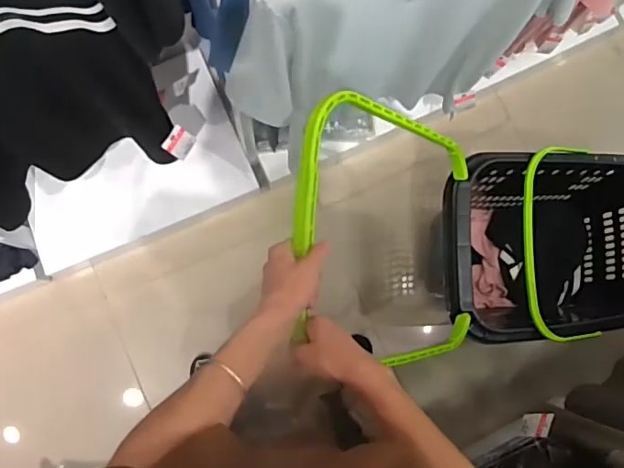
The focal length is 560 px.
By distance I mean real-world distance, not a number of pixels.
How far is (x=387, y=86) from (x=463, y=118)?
562mm

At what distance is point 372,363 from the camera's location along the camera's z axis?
55.2cm

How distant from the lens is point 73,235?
4.344 feet

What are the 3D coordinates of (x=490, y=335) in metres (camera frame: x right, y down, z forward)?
(0.342, 0.203, 1.040)

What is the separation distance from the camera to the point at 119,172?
1.314m

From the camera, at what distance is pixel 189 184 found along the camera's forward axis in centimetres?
132.9

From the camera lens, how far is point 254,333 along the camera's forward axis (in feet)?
1.748

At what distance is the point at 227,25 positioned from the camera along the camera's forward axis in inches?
23.73

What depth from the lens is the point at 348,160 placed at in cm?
144.5

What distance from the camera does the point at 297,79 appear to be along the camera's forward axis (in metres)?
0.732

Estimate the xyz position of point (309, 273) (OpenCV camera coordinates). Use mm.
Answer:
(-3, 41, 594)

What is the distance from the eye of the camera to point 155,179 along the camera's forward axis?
4.332 feet

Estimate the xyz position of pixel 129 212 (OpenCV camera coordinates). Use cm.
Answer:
(-43.6, -4.5, 130.1)
